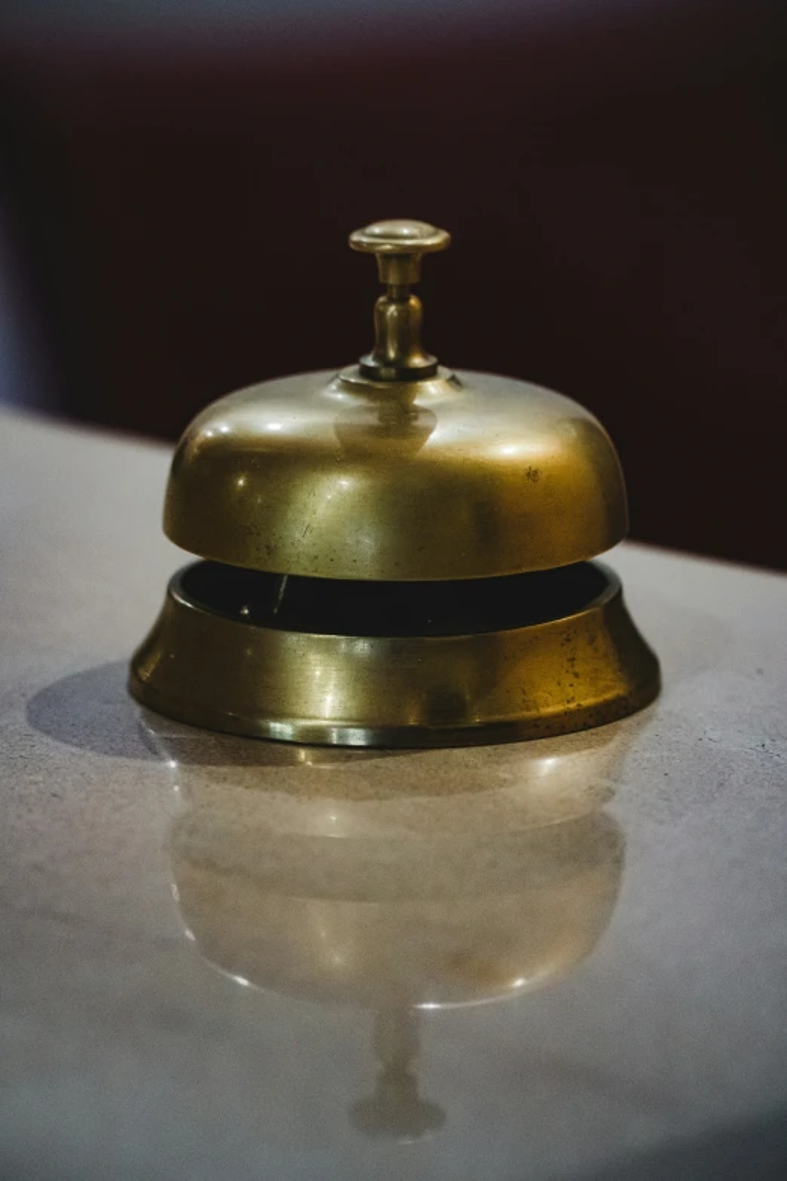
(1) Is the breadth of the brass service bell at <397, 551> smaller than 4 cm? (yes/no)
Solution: no
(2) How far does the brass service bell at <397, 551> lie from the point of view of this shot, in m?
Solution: 0.381 m
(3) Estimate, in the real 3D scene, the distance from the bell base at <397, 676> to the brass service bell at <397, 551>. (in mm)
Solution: 20 mm
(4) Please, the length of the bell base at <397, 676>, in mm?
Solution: 84 mm
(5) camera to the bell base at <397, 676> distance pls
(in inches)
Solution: 15.2 in
